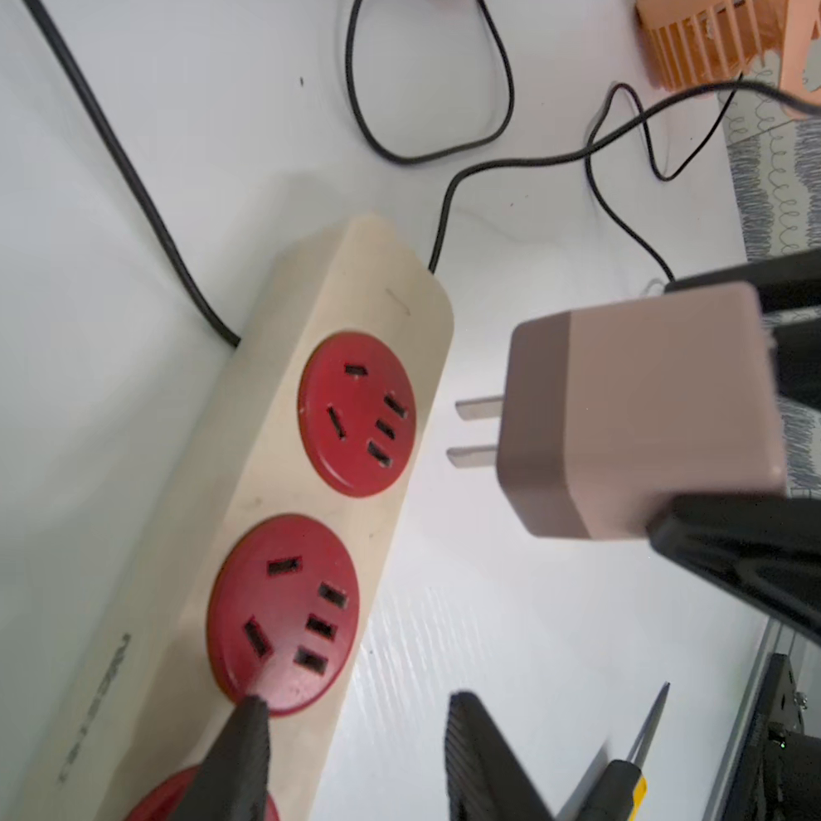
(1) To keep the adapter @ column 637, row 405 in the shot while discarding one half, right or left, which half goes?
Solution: left
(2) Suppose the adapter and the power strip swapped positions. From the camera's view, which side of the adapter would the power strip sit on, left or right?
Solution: right
